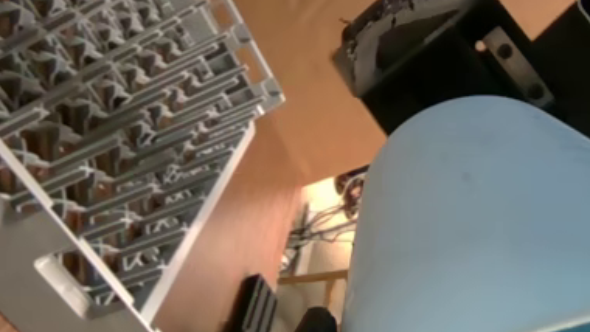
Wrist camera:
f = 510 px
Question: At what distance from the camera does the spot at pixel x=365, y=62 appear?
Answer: Its depth is about 165 millimeters.

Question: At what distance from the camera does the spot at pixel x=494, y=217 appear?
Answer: Its depth is about 74 millimeters.

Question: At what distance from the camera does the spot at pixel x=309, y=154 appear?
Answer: Its depth is about 999 millimeters.

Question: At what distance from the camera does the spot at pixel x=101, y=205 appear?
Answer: Its depth is about 499 millimeters.

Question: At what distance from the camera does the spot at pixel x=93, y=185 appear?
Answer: Its depth is about 508 millimeters.

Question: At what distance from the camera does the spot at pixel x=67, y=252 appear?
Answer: Its depth is about 370 millimeters.

